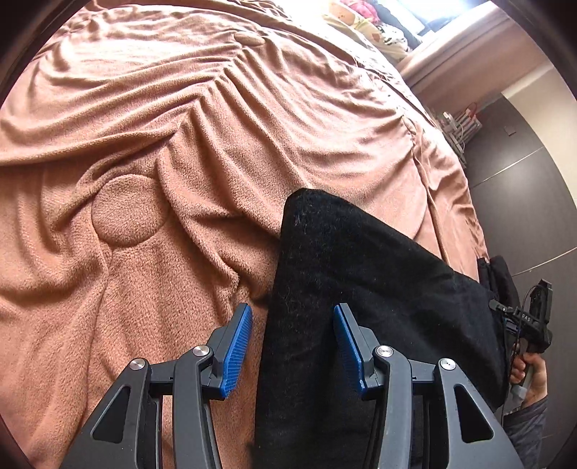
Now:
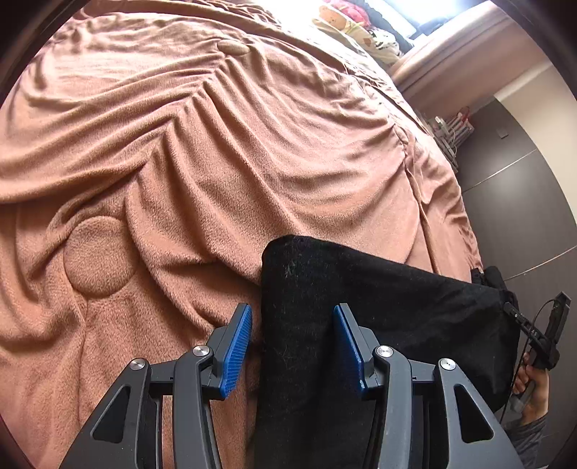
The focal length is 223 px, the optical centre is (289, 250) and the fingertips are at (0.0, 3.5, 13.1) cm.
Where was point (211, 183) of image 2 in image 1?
[237, 151]
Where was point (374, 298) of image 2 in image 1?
[376, 260]
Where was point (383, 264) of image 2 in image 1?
[389, 231]
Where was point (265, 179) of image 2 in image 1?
[286, 151]
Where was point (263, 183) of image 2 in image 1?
[284, 155]
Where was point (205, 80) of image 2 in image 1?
[226, 67]
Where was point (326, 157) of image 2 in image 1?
[340, 139]
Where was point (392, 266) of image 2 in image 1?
[397, 235]
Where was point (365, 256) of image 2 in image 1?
[374, 219]
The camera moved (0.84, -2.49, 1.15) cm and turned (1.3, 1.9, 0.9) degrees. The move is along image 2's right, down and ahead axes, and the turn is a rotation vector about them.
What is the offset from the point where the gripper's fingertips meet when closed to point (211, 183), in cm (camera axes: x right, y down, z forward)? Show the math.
In image 1: (237, 151)
Lens distortion: too large to triangulate
Depth ≈ 14.5 cm
Right of the camera ≈ -5.5 cm
Down from the camera ≈ -4.8 cm
Offset = (right, down, depth) − fingertips = (-5.5, -4.8, 14.5) − (0.0, 3.5, 13.1) = (-5.5, -8.3, 1.4) cm
Between the fingers? no
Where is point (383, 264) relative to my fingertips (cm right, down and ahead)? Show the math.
In image 1: (389, 231)
Lens distortion: too large to triangulate
Depth ≈ 14.0 cm
Right of the camera ≈ 6.3 cm
Down from the camera ≈ 0.9 cm
Offset = (right, down, depth) − fingertips = (6.3, 0.9, 14.0) − (0.0, 3.5, 13.1) = (6.3, -2.6, 0.9) cm
Between the fingers? no
